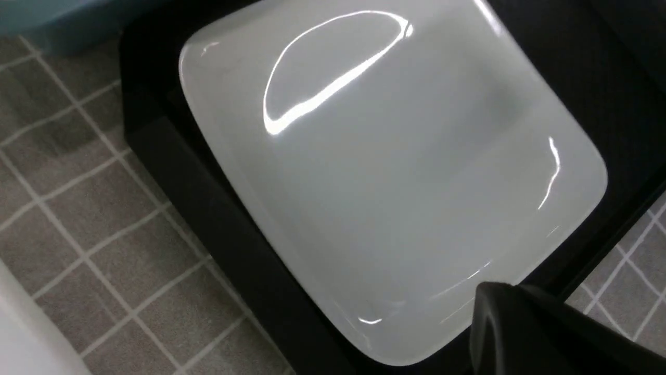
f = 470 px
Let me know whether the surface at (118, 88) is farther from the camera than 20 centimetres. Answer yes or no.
Yes
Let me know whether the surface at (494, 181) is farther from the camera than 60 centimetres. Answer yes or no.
No
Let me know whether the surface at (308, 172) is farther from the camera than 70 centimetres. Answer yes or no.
No
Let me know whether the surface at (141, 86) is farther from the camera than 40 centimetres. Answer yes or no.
No
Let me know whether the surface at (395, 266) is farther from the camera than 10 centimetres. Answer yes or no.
Yes
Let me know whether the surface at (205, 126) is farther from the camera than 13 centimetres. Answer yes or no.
Yes
